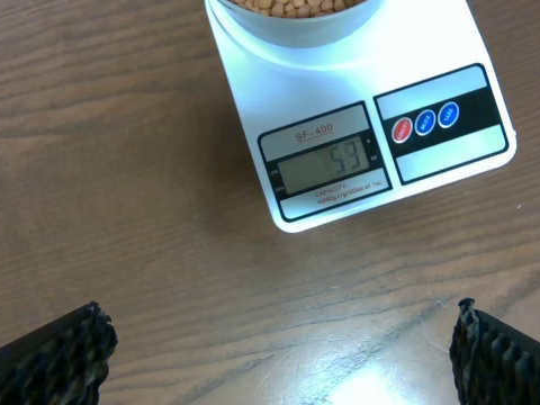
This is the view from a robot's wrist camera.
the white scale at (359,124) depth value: 8 inches
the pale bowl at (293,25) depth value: 7 inches
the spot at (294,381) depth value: 9 inches
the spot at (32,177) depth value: 10 inches
